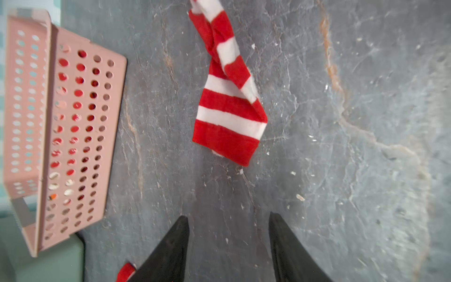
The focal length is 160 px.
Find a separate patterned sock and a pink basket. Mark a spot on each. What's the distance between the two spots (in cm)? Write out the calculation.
Separate patterned sock: at (231, 119), depth ≈ 14.8 cm
Pink basket: at (64, 84), depth ≈ 18.1 cm
Gap in the image plane ≈ 19.5 cm
Depth gap = 18.1 - 14.8 = 3.3 cm
Total distance = sqrt(gap in the image plane^2 + depth gap^2) = sqrt(19.5^2 + 3.3^2) = 19.8 cm
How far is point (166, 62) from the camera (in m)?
0.200
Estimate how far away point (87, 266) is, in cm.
32.2
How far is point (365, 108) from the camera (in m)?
0.109
